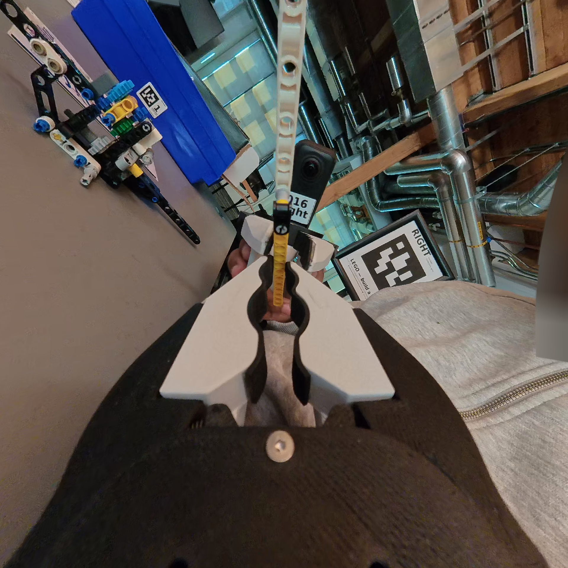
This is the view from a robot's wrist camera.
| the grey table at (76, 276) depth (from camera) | 12.1 cm. |
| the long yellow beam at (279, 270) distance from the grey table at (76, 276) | 10.4 cm. |
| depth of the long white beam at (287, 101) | 8.2 cm. |
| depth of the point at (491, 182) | 252.5 cm. |
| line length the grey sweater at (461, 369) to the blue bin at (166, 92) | 55.8 cm. |
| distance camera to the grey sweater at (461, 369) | 22.3 cm. |
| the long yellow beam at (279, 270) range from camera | 13.9 cm. |
